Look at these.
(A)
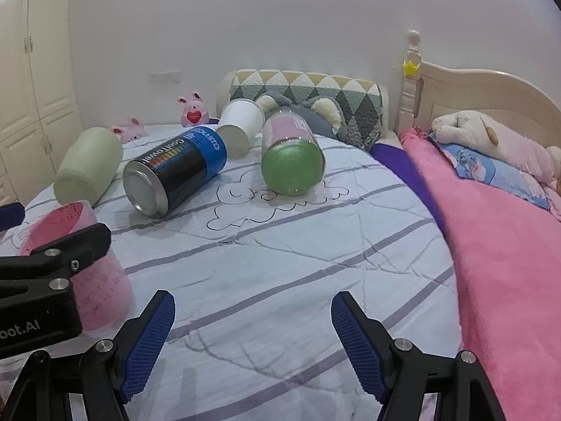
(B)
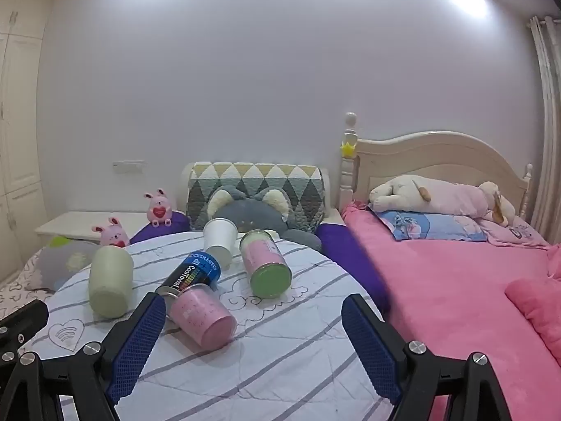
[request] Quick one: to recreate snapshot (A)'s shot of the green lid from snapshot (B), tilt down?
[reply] yes
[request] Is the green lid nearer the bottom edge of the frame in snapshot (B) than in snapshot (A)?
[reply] yes
